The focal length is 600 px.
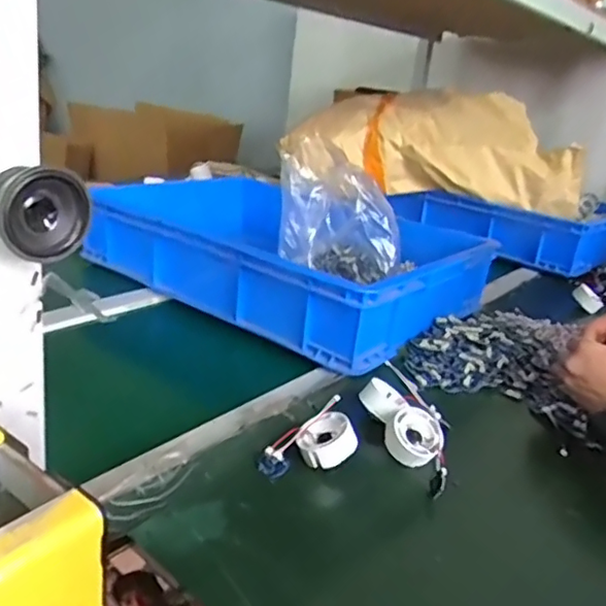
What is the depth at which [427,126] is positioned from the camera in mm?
1395

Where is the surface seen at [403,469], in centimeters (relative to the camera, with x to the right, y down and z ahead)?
(10.0, 16.6, 60.0)

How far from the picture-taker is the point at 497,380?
78.5cm

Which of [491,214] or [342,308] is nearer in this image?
[342,308]

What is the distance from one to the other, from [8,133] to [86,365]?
32.11 inches

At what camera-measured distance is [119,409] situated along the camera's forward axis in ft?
3.566

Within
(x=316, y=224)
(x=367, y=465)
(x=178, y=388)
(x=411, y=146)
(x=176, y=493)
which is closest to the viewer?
(x=176, y=493)

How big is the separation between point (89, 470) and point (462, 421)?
77.1cm

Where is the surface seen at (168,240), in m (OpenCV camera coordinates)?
(-0.197, -0.091, 0.878)

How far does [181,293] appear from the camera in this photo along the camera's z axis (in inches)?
35.35

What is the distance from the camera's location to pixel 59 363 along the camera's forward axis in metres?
1.094

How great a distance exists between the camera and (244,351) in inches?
34.47

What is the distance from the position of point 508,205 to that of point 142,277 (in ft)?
2.684

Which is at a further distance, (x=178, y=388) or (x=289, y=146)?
(x=289, y=146)

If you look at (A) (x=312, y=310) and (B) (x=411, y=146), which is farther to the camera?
(B) (x=411, y=146)

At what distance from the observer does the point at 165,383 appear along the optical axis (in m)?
1.023

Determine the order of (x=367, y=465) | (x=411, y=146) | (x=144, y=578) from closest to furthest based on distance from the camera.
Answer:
(x=144, y=578), (x=367, y=465), (x=411, y=146)

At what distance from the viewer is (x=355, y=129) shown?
4.375 feet

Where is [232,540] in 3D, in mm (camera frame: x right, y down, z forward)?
(-55, 185, 468)

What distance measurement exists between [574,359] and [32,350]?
0.573 metres

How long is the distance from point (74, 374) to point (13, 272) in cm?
79.0

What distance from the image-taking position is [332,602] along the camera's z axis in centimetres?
44.4

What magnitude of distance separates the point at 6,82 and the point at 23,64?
14mm
